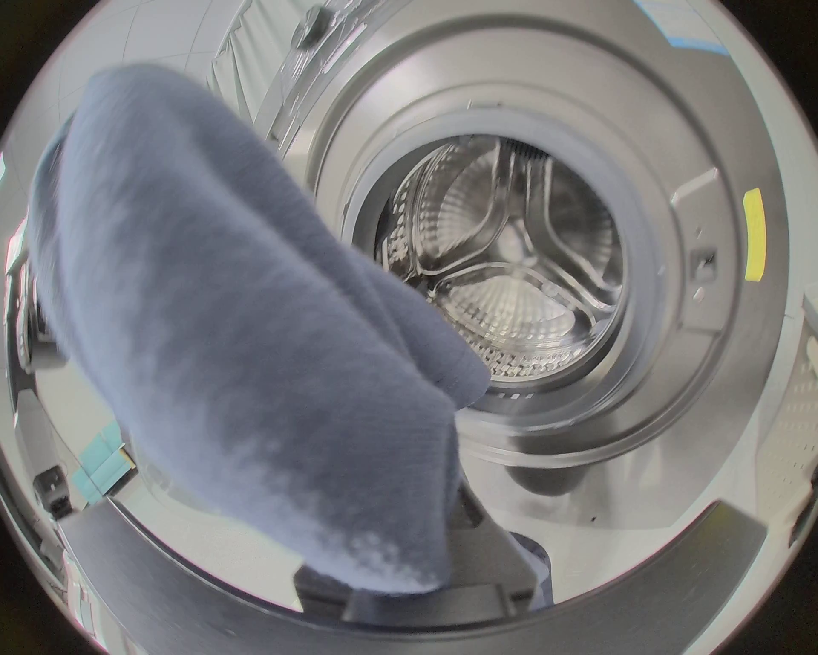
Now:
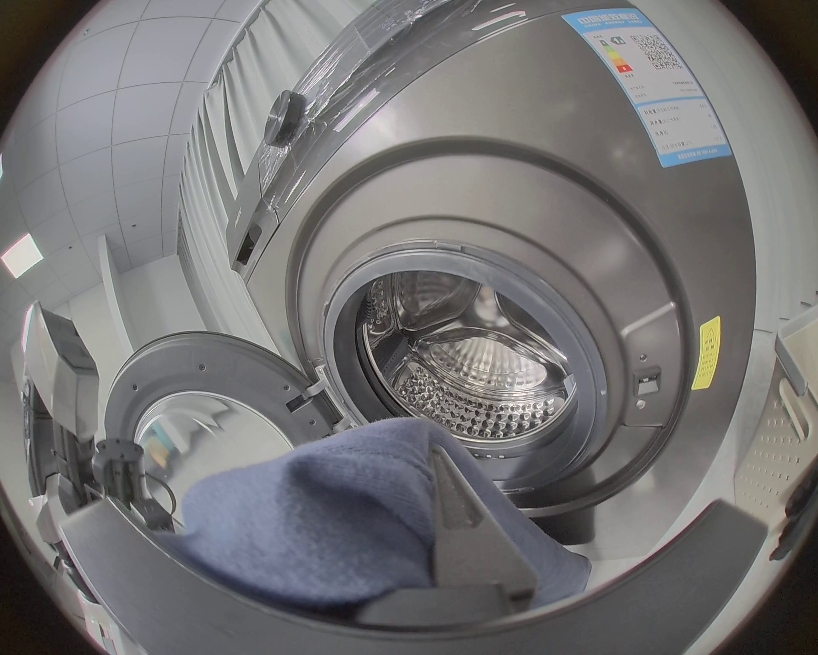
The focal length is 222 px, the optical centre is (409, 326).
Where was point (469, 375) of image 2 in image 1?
[491, 324]
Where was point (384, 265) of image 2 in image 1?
[415, 135]
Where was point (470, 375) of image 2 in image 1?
[492, 324]
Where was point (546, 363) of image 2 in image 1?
[574, 310]
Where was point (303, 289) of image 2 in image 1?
[321, 194]
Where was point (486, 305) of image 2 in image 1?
[510, 244]
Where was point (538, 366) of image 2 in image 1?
[565, 312]
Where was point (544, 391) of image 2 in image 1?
[571, 342]
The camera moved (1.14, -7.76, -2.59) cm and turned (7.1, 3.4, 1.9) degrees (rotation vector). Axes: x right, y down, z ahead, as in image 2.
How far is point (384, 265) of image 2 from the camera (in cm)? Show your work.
In image 1: (415, 135)
Lens distortion: too large to triangulate
Estimated depth ≈ 18.2 cm
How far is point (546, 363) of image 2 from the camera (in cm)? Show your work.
In image 1: (574, 310)
Lens distortion: too large to triangulate
Estimated depth ≈ 44.3 cm
